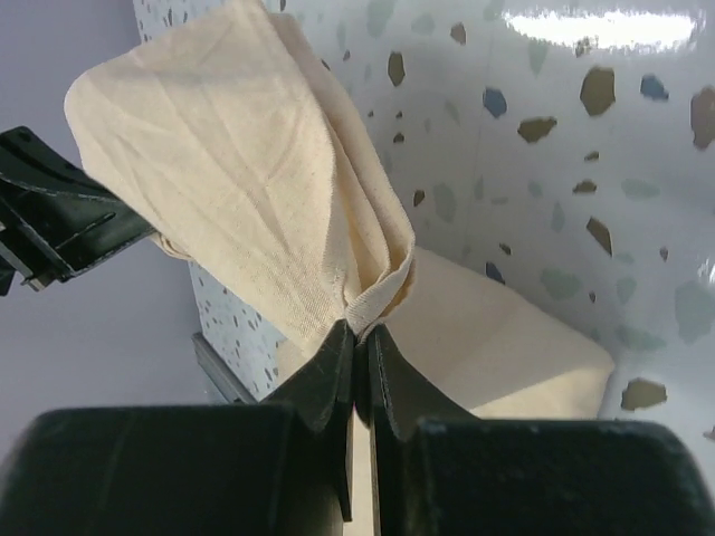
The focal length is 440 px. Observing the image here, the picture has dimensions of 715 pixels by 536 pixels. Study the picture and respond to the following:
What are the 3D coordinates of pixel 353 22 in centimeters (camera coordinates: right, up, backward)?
(-0.8, 15.5, -26.9)

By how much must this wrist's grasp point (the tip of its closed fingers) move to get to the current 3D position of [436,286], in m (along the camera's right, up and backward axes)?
(0.039, 0.012, -0.090)

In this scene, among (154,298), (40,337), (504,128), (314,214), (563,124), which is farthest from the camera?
(154,298)

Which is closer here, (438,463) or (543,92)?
(438,463)

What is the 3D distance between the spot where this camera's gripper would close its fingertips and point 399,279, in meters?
0.024

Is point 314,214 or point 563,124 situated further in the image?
point 563,124

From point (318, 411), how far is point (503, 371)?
0.515ft

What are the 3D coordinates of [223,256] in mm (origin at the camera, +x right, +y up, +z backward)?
(-58, 8, -177)

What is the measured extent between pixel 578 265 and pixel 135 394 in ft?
2.892

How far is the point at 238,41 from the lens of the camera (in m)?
0.183

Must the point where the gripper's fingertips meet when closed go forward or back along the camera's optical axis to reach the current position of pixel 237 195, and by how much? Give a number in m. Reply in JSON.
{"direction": "forward", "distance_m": 0.023}

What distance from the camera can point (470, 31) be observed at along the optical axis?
0.210 m

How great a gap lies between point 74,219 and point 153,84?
0.532ft

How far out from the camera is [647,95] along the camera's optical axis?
16.3cm

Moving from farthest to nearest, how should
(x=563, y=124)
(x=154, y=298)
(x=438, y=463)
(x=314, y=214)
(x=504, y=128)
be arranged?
1. (x=154, y=298)
2. (x=504, y=128)
3. (x=563, y=124)
4. (x=314, y=214)
5. (x=438, y=463)

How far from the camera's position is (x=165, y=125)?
18.4 cm

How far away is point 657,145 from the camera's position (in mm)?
165

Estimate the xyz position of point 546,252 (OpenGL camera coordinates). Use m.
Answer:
(0.089, 0.011, -0.216)

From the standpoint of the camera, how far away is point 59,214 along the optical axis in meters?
0.297

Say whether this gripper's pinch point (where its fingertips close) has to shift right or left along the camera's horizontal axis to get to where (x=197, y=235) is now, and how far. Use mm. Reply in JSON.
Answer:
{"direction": "left", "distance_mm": 69}

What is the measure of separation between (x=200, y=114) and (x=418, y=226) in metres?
0.148

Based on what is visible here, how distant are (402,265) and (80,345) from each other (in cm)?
79.5

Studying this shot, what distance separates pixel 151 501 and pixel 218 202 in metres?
0.160

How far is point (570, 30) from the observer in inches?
6.93

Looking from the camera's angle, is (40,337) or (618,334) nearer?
(618,334)

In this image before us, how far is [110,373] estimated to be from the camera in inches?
31.46

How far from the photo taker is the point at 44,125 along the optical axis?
1.954 ft
